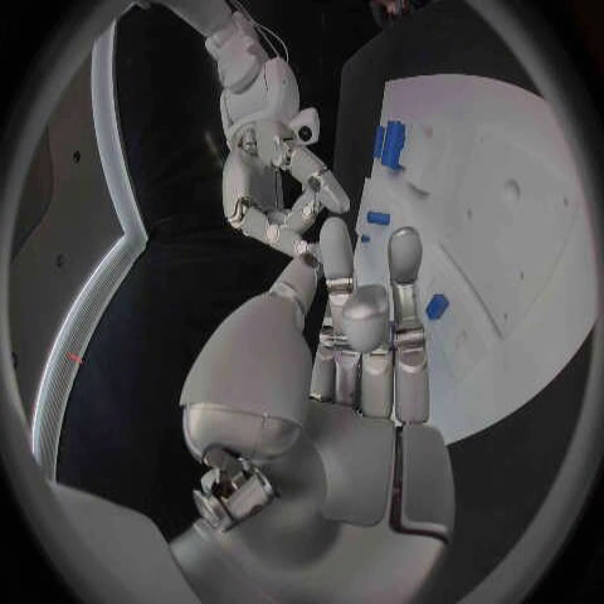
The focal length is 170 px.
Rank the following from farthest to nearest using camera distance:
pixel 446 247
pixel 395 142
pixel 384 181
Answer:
pixel 384 181 → pixel 395 142 → pixel 446 247

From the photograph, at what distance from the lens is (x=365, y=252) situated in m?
0.350

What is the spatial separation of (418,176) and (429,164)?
0.065ft

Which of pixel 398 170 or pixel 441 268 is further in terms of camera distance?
pixel 398 170

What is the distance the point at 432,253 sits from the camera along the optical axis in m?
0.171

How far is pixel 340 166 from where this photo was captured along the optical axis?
511 mm

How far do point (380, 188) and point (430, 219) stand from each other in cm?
14.2

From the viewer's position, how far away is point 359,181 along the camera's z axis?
38.7 centimetres

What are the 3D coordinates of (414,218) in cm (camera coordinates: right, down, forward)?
(15.6, -9.5, 19.9)

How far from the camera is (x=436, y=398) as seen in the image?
0.540 feet

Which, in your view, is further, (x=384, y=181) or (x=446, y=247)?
(x=384, y=181)

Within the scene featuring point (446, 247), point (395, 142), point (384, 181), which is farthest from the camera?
point (384, 181)

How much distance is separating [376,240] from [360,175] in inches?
7.21

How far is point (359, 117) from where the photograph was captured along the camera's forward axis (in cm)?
33.4

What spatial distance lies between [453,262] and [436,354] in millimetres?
91

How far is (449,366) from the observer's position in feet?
0.477

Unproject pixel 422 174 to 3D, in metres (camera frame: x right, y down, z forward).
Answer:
(0.143, -0.124, 0.154)

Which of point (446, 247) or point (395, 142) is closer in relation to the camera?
point (446, 247)

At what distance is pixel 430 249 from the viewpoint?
0.174m

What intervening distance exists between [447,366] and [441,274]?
3.39 inches

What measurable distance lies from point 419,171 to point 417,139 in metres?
0.042

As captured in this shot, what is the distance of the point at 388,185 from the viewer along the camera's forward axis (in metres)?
0.256

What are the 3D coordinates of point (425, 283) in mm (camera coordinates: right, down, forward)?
(156, -19, 184)
